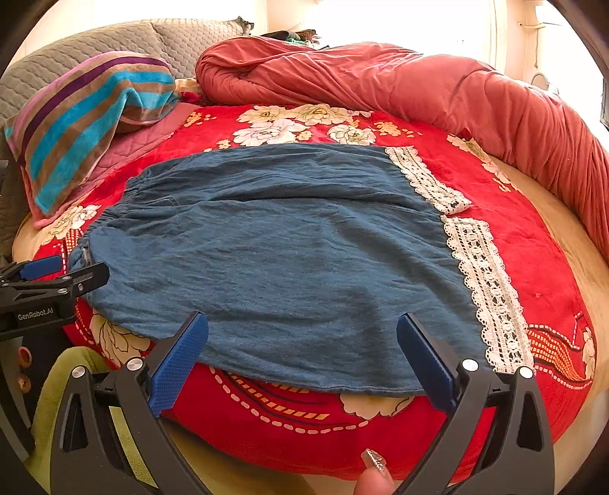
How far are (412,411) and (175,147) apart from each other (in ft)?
1.945

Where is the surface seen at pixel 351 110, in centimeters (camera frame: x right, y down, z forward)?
(13.9, -39.3, 56.1)

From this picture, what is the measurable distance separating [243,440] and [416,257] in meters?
0.203

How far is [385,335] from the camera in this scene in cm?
14.5

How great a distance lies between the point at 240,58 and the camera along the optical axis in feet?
1.963

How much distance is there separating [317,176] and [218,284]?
0.654 feet

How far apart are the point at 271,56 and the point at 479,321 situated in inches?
35.67

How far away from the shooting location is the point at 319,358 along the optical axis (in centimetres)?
13.8

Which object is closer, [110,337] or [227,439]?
[227,439]

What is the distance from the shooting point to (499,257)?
0.191 metres

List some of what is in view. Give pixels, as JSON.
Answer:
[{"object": "red floral blanket", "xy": [514, 229]}]

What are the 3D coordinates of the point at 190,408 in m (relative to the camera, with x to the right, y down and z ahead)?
(-0.079, 0.111, 0.123)

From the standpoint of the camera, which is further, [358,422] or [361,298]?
[361,298]

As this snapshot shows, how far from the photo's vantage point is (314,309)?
15.9cm

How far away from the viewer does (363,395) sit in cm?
12.8

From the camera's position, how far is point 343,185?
10.14 inches

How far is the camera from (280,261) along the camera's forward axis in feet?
0.625
